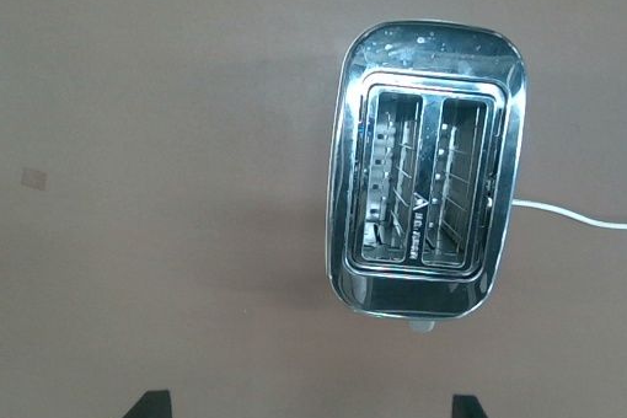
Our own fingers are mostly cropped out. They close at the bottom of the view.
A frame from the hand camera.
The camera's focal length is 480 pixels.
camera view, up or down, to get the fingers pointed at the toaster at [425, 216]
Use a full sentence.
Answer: In this camera frame, the fingers aim at the toaster at [425, 216] once they move up.
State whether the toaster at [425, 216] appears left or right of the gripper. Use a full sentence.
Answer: With respect to the fingers, the toaster at [425, 216] is located on the right.
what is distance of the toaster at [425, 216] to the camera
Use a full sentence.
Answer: The distance from the camera to the toaster at [425, 216] comes out to 0.40 m.
